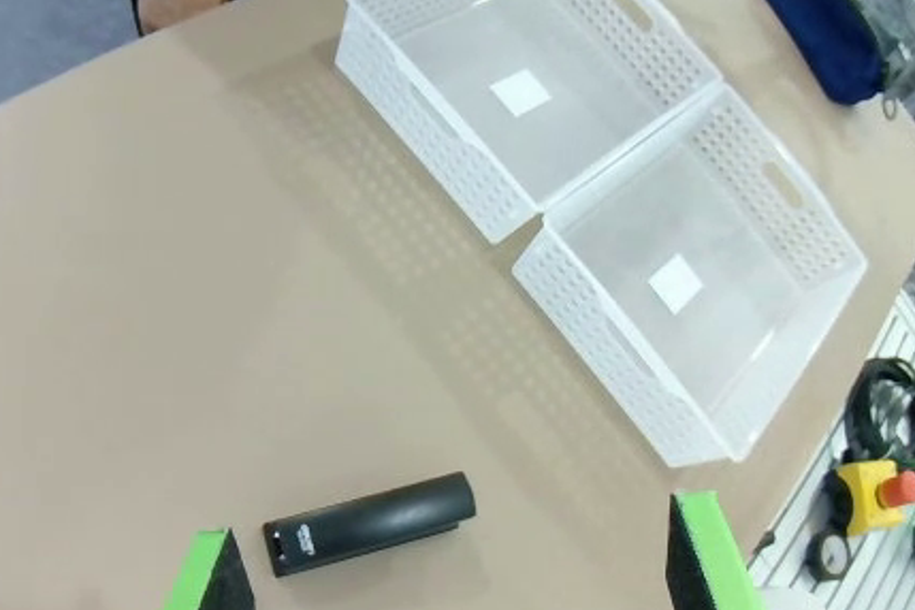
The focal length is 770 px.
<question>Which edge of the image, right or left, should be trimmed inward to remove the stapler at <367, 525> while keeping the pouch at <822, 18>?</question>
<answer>Left</answer>
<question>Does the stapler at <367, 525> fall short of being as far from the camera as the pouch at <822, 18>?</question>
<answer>Yes</answer>
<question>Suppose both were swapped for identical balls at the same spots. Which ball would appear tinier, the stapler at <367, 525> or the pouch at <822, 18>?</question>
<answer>The pouch</answer>
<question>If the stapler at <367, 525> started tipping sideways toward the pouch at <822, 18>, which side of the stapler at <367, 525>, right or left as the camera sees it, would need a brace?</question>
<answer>Right</answer>
